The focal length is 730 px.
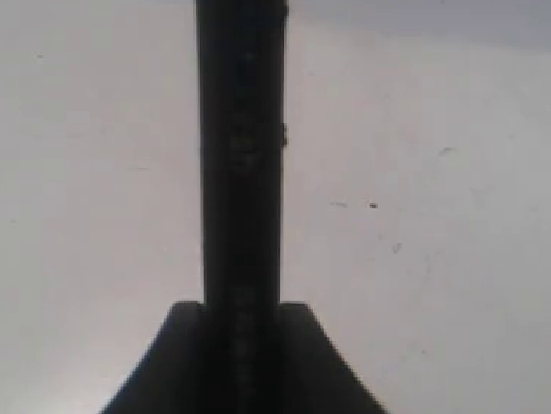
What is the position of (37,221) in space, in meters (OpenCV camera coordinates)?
(-0.073, 0.005, 0.222)

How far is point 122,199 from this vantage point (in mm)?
210

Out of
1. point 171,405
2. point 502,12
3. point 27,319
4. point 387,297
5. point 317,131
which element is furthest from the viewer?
point 27,319

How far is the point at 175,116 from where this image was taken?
191mm

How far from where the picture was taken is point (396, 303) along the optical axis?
208 mm

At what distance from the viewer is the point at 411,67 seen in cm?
16.9

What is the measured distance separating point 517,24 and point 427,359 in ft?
0.333

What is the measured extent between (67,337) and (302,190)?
0.352ft

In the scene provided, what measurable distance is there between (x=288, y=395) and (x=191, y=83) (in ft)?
0.372

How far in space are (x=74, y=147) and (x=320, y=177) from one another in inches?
2.78

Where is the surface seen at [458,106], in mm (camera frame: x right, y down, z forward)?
(42, -24, 172)

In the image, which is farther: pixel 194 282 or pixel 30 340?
pixel 30 340

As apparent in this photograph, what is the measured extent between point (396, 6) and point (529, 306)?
3.47 inches

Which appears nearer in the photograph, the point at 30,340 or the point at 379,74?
the point at 379,74

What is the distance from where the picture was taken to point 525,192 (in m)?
0.180

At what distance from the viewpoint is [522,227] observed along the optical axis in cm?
18.6

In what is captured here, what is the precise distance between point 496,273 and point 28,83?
13.5 centimetres

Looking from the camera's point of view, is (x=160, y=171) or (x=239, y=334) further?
(x=160, y=171)

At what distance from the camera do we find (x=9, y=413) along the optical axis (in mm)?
281

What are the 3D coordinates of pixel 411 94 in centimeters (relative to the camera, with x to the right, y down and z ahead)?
(3.2, -2.7, 17.3)

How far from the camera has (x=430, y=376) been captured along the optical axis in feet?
0.722

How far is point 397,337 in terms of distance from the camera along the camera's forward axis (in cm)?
21.5

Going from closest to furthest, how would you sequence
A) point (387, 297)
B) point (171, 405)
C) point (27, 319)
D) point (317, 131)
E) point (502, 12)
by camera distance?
1. point (171, 405)
2. point (502, 12)
3. point (317, 131)
4. point (387, 297)
5. point (27, 319)
